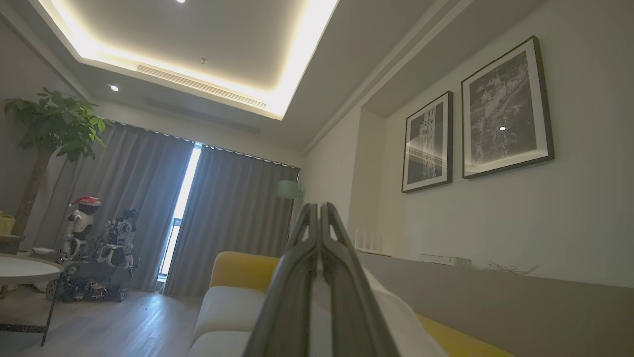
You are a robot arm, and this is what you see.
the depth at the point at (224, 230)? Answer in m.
3.40 m
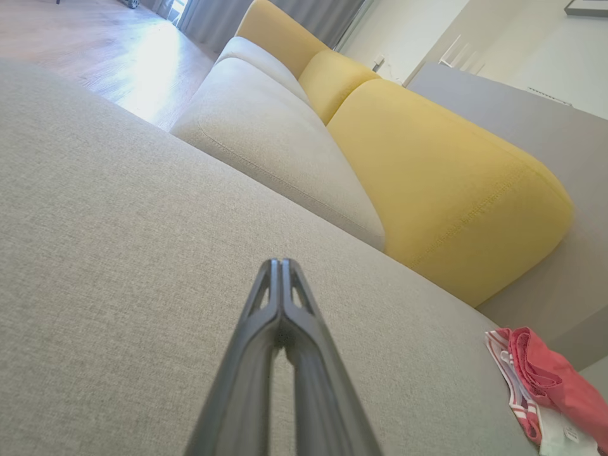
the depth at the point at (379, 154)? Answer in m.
1.10 m
